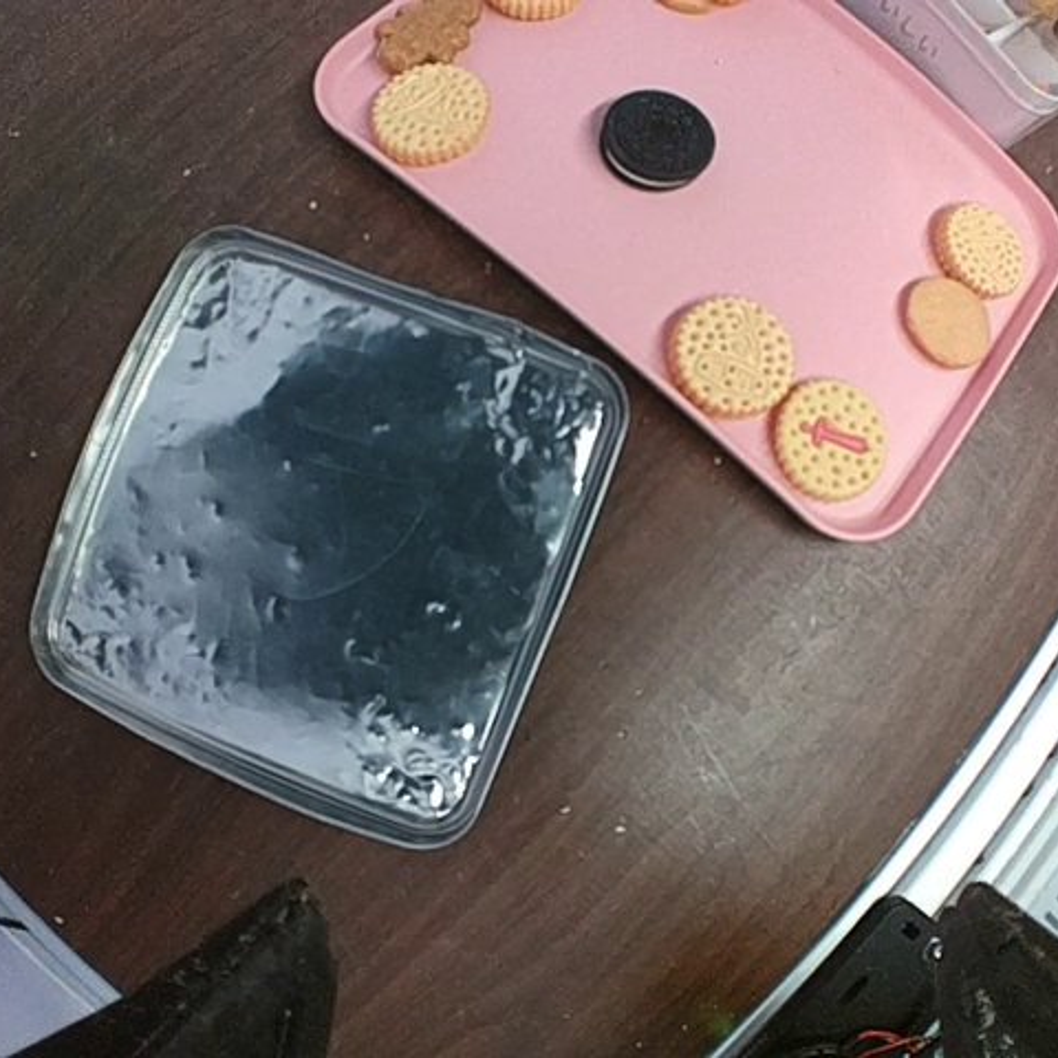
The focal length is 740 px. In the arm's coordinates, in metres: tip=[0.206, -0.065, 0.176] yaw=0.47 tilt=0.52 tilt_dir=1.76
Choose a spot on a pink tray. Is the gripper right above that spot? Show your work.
Pink tray: pixel (873, 221)
Where the gripper would land: (560, 731)
Error right in the image ≈ 0.131 m
Error up in the image ≈ 0.212 m
Image right, in the arm's axes = (cos(yaw), sin(yaw)) = (cos(0.47), sin(0.47)) = (0.892, 0.453)
Image up, in the arm's axes = (-sin(yaw), cos(yaw)) = (-0.453, 0.892)
Move = error right × image right + error up × image up = 0.131 × (0.892, 0.453) + 0.212 × (-0.453, 0.892) = (0.021, 0.248) m
Goal = tip + move = (0.206, -0.065) + (0.021, 0.248) = (0.227, 0.183) m
Length of the move = √(0.021² + 0.248²) = 0.249 m
Lined up (within 0.02 m)? 0.249 ≥ 0.02, so no
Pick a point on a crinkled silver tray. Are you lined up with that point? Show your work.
Crinkled silver tray: pixel (322, 530)
Where the gripper would land: (560, 731)
Error right in the image ≈ -0.086 m
Error up in the image ≈ 0.071 m
Image right, in the arm's axes = (cos(yaw), sin(yaw)) = (cos(0.47), sin(0.47)) = (0.892, 0.453)
Image up, in the arm's axes = (-sin(yaw), cos(yaw)) = (-0.453, 0.892)
Move = error right × image right + error up × image up = -0.086 × (0.892, 0.453) + 0.071 × (-0.453, 0.892) = (-0.109, 0.024) m
Goal = tip + move = (0.206, -0.065) + (-0.109, 0.024) = (0.097, -0.041) m
Length of the move = √((-0.109)² + 0.024²) = 0.112 m
Lined up (within 0.02 m)? 0.112 ≥ 0.02, so no
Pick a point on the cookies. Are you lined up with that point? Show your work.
Cookies: pixel (730, 353)
Where the gripper would land: (560, 731)
Error right in the image ≈ 0.059 m
Error up in the image ≈ 0.138 m
Image right, in the arm's axes = (cos(yaw), sin(yaw)) = (cos(0.47), sin(0.47)) = (0.892, 0.453)
Image up, in the arm's axes = (-sin(yaw), cos(yaw)) = (-0.453, 0.892)
Move = error right × image right + error up × image up = 0.059 × (0.892, 0.453) + 0.138 × (-0.453, 0.892) = (-0.010, 0.150) m
Goal = tip + move = (0.206, -0.065) + (-0.010, 0.150) = (0.196, 0.085) m
Length of the move = √((-0.010)² + 0.150²) = 0.150 m
Lined up (within 0.02 m)? 0.150 ≥ 0.02, so no
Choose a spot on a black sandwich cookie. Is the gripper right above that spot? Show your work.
Black sandwich cookie: pixel (657, 137)
Where the gripper would land: (560, 731)
Error right in the image ≈ 0.031 m
Error up in the image ≈ 0.230 m
Image right, in the arm's axes = (cos(yaw), sin(yaw)) = (cos(0.47), sin(0.47)) = (0.892, 0.453)
Image up, in the arm's axes = (-sin(yaw), cos(yaw)) = (-0.453, 0.892)
Move = error right × image right + error up × image up = 0.031 × (0.892, 0.453) + 0.230 × (-0.453, 0.892) = (-0.077, 0.219) m
Goal = tip + move = (0.206, -0.065) + (-0.077, 0.219) = (0.129, 0.154) m
Length of the move = √((-0.077)² + 0.219²) = 0.232 m
Lined up (within 0.02 m)? 0.232 ≥ 0.02, so no
